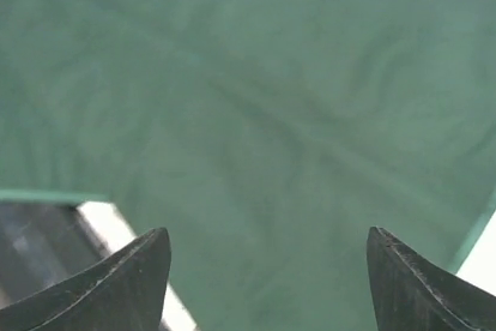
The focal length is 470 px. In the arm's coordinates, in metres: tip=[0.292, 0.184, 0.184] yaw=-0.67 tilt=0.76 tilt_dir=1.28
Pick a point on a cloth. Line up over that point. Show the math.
Cloth: at (273, 70)
Spot straight below the gripper: (362, 163)
Gap right in the picture ≈ -0.060 m
Gap up in the picture ≈ 0.061 m
Picture right, in the arm's axes = (cos(yaw), sin(yaw)) = (cos(-0.67), sin(-0.67)) = (0.784, -0.621)
Picture up, in the arm's axes = (-sin(yaw), cos(yaw)) = (0.621, 0.784)
Move = gap right * picture right + gap up * picture up = -0.060 * (0.784, -0.621) + 0.061 * (0.621, 0.784) = (-0.009, 0.085) m
Goal = tip + move = (0.292, 0.184) + (-0.009, 0.085) = (0.283, 0.269) m
Distance to move = sqrt((-0.009)^2 + 0.085^2) = 0.085 m
Lined up to begin with (within 0.02 m)? 0.085 >= 0.02, so no
